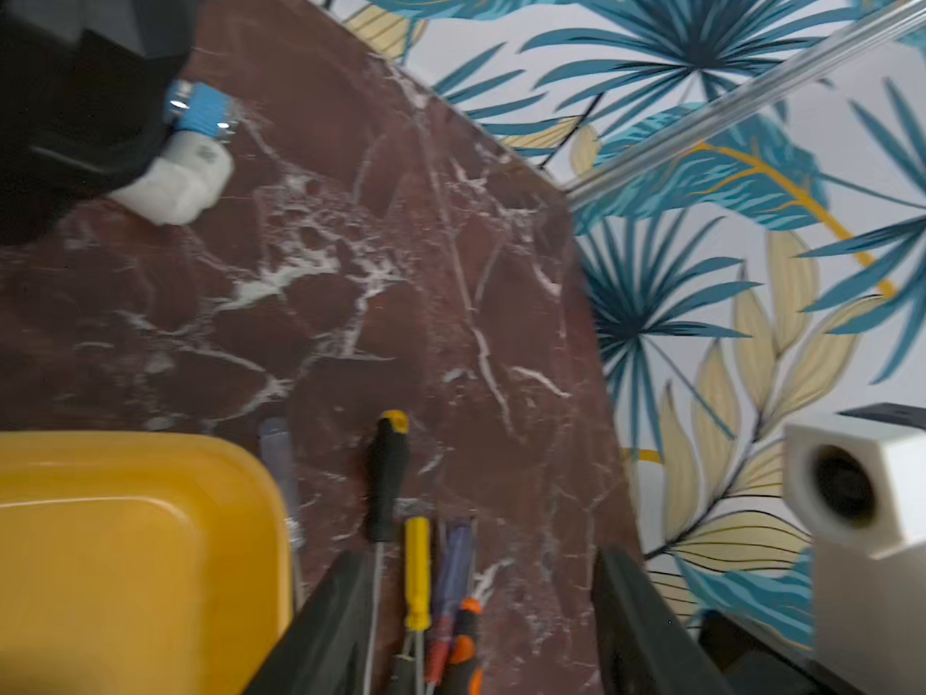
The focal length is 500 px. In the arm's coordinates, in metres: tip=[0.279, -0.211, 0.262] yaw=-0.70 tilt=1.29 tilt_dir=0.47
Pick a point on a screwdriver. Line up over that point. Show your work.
Screwdriver: at (390, 442)
Spot straight below the gripper: (26, 621)
Gap right in the image ≈ 0.172 m
Gap up in the image ≈ 0.114 m
Image right, in the arm's axes = (cos(yaw), sin(yaw)) = (cos(-0.70), sin(-0.70)) = (0.765, -0.644)
Image up, in the arm's axes = (-sin(yaw), cos(yaw)) = (0.644, 0.765)
Move = gap right × image right + gap up × image up = 0.172 × (0.765, -0.644) + 0.114 × (0.644, 0.765) = (0.205, -0.024) m
Goal = tip + move = (0.279, -0.211) + (0.205, -0.024) = (0.484, -0.235) m
Length of the move = √(0.205² + (-0.024)²) = 0.206 m
Lined up already (within 0.02 m)? 0.206 ≥ 0.02, so no
